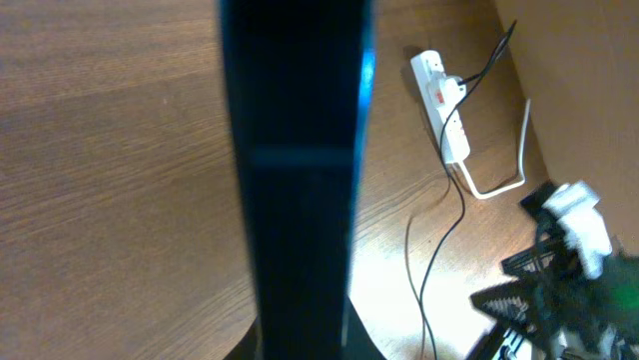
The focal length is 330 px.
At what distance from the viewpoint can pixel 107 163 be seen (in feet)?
1.02

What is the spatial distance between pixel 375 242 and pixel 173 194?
29.1cm

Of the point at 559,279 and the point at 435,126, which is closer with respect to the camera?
the point at 559,279

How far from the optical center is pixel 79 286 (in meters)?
0.29

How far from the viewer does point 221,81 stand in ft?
1.26

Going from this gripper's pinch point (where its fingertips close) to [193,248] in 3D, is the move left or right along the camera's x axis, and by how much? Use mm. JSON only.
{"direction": "left", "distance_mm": 134}

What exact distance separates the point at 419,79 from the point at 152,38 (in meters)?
0.44

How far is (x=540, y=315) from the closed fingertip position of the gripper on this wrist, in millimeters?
267

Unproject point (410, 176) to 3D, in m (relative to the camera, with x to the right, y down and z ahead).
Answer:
(0.154, -0.007, 0.551)

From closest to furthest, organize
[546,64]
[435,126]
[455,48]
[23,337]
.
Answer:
[23,337], [435,126], [455,48], [546,64]

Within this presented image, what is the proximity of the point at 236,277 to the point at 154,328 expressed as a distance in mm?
91

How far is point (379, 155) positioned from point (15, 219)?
434 millimetres

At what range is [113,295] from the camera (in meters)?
0.30

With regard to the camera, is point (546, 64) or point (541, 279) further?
point (546, 64)

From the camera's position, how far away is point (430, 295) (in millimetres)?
540

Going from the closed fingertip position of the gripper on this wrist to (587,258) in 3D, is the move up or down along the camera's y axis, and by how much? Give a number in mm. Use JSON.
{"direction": "down", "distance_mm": 31}

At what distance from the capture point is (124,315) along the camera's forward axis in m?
0.30

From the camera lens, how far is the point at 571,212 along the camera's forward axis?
0.28m

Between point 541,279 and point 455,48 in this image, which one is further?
point 455,48

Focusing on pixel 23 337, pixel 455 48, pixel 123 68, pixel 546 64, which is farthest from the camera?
pixel 546 64

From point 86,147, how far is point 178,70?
0.12 m

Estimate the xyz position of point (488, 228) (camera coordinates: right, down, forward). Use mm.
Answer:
(349, 99, 668)

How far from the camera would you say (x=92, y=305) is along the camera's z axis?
28.9 centimetres

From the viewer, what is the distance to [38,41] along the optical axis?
0.961 feet

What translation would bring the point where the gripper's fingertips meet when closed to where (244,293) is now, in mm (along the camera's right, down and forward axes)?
(-85, 94, 272)

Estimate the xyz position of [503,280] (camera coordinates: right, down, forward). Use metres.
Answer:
(0.384, 0.209, 0.674)
